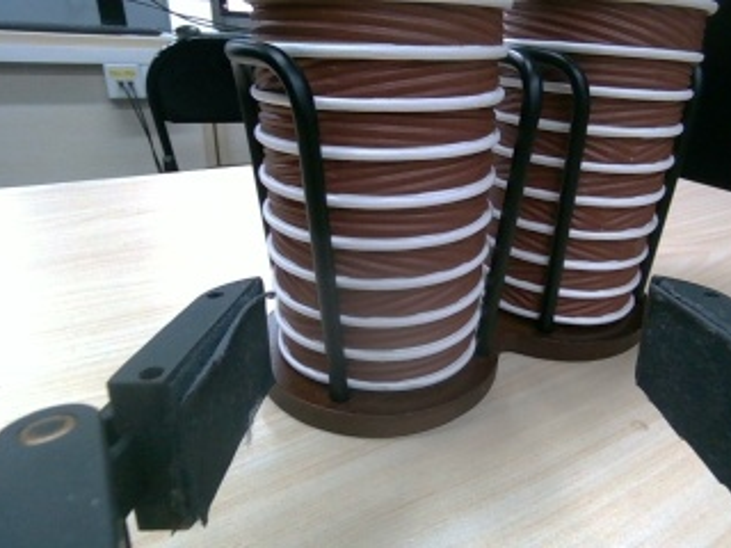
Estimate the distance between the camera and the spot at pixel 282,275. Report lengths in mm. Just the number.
187
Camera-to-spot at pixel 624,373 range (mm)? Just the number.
214
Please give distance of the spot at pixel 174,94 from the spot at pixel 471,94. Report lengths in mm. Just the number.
984
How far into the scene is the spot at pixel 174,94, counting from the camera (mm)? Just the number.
995
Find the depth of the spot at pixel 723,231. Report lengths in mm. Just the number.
376
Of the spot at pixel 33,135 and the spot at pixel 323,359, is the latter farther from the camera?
No.
